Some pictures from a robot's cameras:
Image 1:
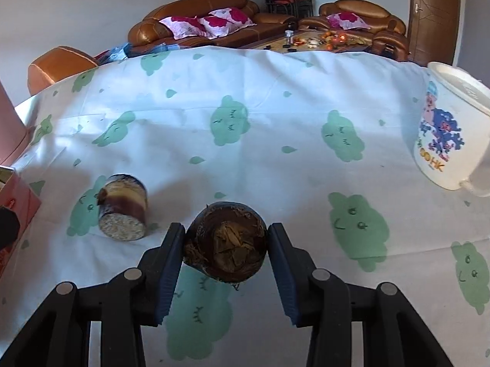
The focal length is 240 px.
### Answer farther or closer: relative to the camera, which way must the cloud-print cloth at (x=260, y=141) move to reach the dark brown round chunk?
closer

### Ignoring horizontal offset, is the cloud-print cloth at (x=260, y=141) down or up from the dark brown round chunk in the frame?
up

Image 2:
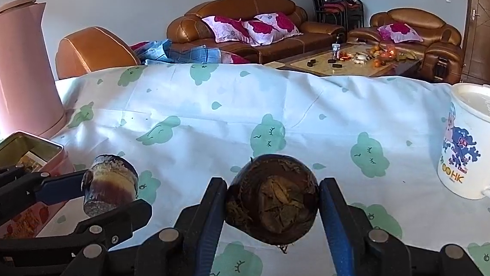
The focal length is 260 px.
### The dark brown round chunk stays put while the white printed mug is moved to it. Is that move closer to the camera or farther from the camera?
closer

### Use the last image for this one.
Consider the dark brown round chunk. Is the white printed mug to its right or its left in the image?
right

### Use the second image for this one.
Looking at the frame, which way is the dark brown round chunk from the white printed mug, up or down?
down

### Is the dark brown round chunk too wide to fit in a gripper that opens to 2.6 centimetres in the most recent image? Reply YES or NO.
YES

